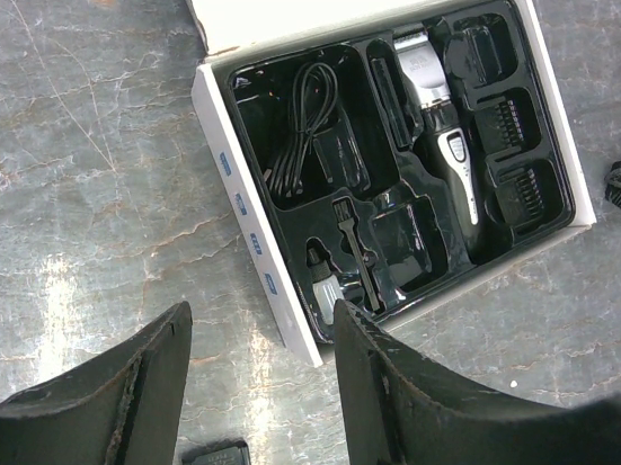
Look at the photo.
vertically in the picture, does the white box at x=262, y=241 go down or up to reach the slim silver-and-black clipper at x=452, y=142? up
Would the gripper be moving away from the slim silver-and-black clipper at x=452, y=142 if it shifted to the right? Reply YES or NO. NO
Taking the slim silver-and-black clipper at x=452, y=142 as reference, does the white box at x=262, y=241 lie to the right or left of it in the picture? left
